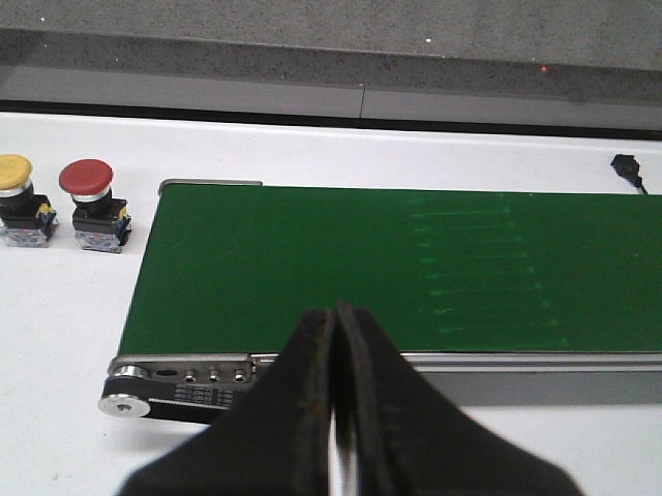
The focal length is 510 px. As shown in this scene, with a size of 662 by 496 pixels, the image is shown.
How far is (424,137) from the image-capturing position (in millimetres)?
583

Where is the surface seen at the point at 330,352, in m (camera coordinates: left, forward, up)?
(0.000, 0.099, -0.025)

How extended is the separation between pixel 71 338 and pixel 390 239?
0.24 metres

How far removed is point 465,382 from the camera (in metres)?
0.37

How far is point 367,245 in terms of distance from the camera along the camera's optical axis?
0.37 metres

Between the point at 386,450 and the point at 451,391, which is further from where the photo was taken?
the point at 451,391

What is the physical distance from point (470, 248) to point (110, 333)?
27.5cm

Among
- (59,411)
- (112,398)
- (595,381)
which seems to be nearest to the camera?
(112,398)

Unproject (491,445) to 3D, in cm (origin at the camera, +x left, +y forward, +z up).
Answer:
(-2.0, 6.4, -2.8)

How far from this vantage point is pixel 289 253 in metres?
0.36

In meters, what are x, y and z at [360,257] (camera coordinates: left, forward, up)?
(-0.020, 0.360, -0.023)

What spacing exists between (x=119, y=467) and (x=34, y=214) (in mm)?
213

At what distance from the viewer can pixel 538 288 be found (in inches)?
13.86

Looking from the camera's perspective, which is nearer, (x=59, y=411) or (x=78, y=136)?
(x=59, y=411)

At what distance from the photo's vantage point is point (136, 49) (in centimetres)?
51.2

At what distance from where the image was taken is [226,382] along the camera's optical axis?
11.93 inches

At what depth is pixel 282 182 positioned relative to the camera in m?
0.51

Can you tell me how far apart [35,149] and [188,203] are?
242 millimetres

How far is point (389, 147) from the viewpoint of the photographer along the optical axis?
1.858 feet

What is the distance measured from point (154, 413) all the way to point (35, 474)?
3.54 inches

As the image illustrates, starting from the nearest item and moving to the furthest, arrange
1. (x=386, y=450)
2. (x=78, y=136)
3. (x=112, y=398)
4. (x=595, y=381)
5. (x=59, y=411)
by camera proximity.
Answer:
1. (x=386, y=450)
2. (x=112, y=398)
3. (x=59, y=411)
4. (x=595, y=381)
5. (x=78, y=136)

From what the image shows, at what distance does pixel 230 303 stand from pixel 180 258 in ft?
0.17

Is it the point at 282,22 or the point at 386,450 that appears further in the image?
the point at 282,22
